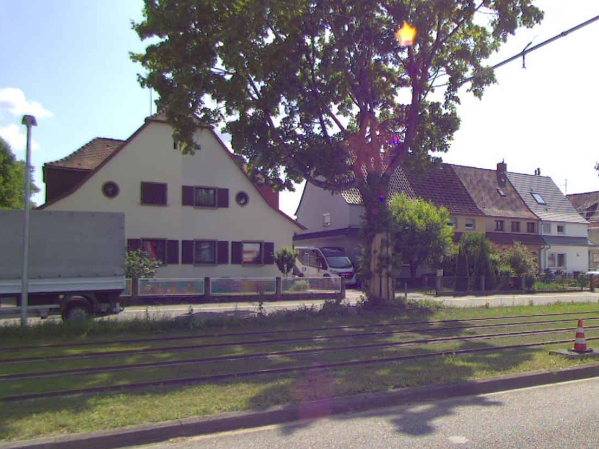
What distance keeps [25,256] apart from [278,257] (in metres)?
16.5

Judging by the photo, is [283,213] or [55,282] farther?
[283,213]

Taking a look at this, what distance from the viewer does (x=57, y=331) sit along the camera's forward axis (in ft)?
38.8

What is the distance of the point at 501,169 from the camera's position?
49297mm

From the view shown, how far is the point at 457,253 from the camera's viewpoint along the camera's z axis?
95.4 feet

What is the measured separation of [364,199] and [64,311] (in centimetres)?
946

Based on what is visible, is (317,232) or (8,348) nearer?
(8,348)

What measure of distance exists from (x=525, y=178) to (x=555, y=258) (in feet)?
26.9

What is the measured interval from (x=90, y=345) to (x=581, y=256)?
157ft

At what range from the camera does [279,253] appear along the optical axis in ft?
95.7

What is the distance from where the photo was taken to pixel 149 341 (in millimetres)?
10613

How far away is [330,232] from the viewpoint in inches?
1505

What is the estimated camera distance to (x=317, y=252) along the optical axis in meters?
35.4

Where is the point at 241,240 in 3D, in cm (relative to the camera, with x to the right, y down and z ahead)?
(-312, 87, 3014)

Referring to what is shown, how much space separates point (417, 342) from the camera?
33.0 ft

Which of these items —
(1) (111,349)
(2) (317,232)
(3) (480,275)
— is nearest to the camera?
(1) (111,349)

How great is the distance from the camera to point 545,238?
44718 mm

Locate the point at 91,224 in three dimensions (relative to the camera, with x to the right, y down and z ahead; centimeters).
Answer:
(-509, 4, 1402)

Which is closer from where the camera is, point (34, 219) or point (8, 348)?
point (8, 348)

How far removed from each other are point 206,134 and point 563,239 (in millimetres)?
33201

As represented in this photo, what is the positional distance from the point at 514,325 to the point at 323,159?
7.54 m

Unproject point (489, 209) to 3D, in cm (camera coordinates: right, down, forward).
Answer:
(1600, -126, 4333)

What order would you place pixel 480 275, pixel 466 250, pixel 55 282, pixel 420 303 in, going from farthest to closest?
1. pixel 466 250
2. pixel 480 275
3. pixel 420 303
4. pixel 55 282
